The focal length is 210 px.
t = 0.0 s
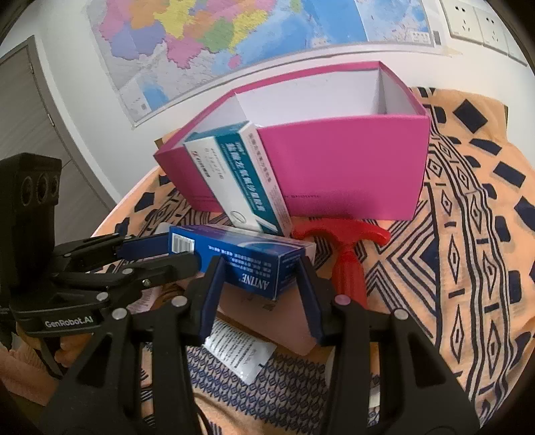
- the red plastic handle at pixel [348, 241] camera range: 146 millimetres.
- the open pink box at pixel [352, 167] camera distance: 146 millimetres.
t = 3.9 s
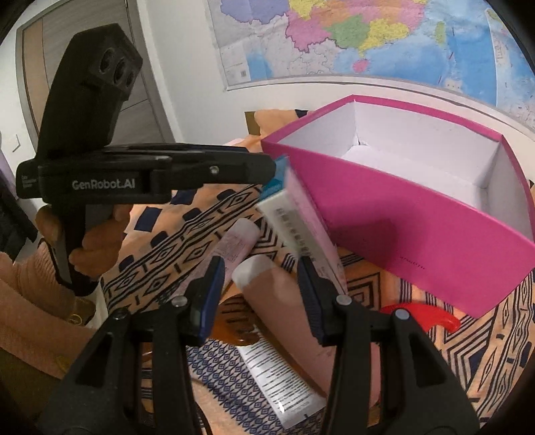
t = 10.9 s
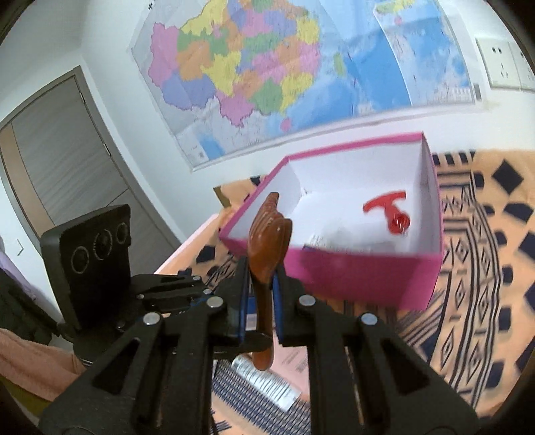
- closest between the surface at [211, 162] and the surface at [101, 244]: The surface at [101, 244].
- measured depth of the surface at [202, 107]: 546 millimetres.
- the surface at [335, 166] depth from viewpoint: 380 millimetres.
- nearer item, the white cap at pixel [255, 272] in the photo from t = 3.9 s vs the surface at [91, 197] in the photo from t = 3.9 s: The surface at [91, 197] in the photo from t = 3.9 s.
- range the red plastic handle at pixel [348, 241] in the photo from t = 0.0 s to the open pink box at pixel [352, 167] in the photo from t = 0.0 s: 57 millimetres.
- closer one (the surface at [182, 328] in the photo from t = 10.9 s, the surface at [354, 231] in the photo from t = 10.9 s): The surface at [182, 328] in the photo from t = 10.9 s.
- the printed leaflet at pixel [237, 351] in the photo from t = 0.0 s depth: 123 millimetres.
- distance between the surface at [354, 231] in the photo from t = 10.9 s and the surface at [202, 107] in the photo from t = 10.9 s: 530 millimetres.
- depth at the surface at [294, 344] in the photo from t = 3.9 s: 123 millimetres.
